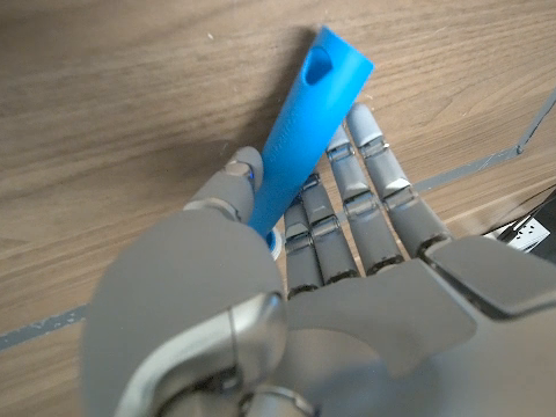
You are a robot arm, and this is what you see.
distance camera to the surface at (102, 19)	4.0 inches
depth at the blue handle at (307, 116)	4.3 inches
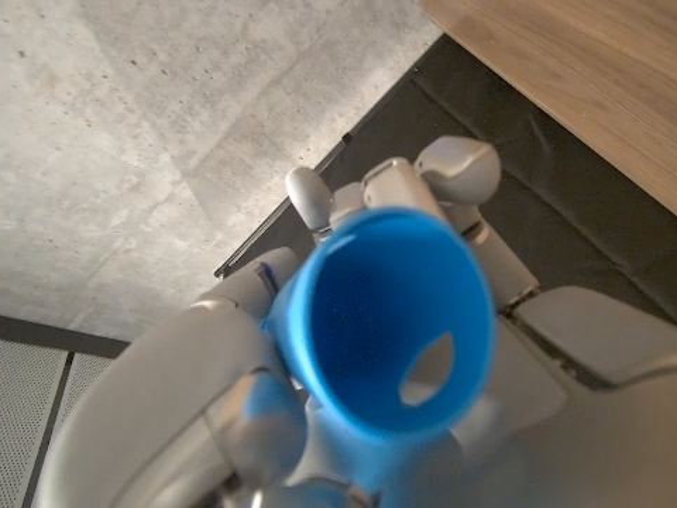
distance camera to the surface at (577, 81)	14.8 inches
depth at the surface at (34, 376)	43.0 inches
